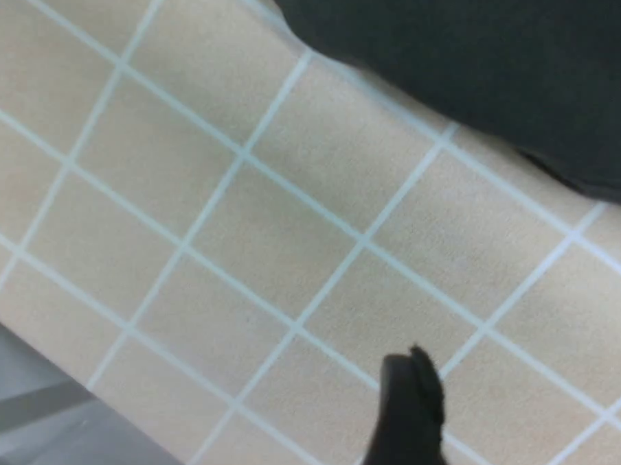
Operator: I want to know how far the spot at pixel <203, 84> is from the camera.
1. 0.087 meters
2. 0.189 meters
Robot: 2
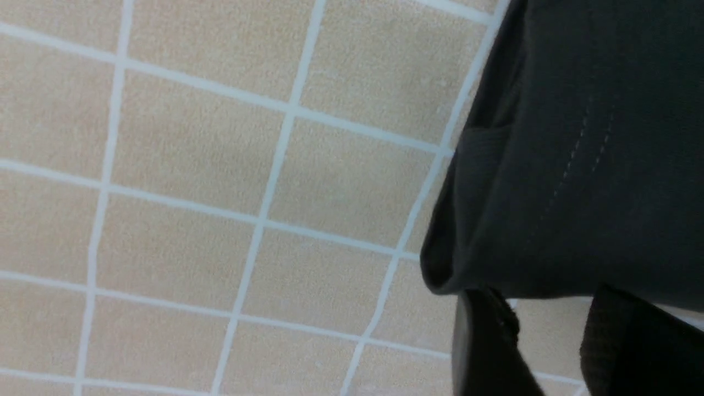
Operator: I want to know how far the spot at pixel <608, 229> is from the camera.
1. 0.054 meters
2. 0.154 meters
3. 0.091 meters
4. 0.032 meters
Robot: 2
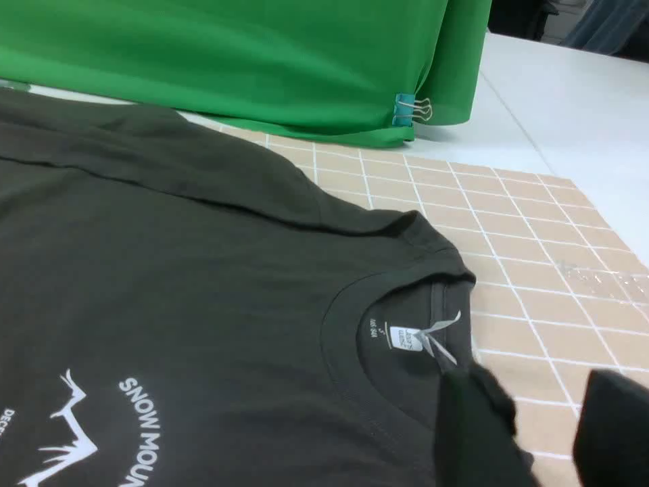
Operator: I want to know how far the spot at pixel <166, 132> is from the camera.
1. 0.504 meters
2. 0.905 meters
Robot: 1
